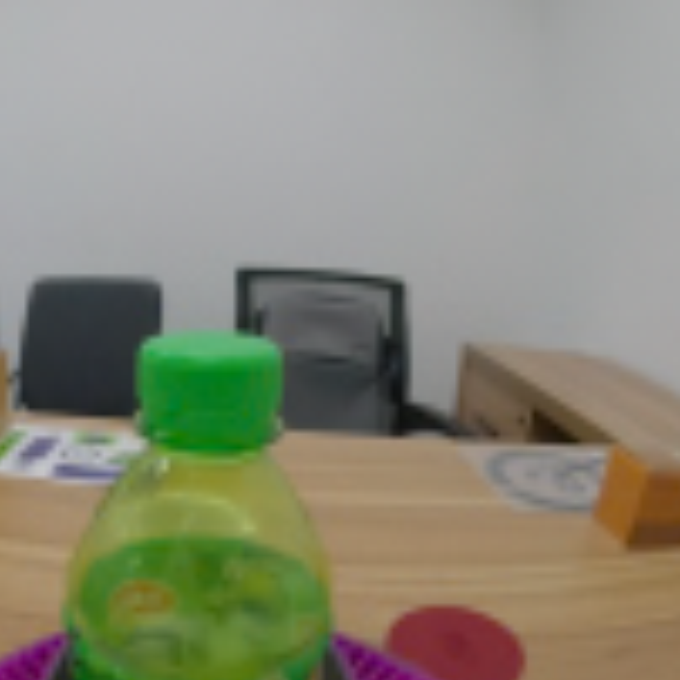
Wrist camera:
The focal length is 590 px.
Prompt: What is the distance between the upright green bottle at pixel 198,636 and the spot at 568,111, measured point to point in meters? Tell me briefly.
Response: Best guess: 1.96 m.

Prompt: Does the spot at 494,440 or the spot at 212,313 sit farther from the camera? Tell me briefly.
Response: The spot at 212,313 is more distant.

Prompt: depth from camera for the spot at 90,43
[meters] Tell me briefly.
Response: Maybe 1.48 m.

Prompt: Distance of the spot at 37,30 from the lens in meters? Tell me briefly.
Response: That's 1.43 m.

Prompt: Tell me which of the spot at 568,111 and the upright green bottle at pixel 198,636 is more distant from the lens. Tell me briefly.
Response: The spot at 568,111 is the farther one.

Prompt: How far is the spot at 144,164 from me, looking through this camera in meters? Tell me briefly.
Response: It's about 1.57 m away.

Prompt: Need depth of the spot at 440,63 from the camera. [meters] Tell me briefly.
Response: It's about 1.69 m away.

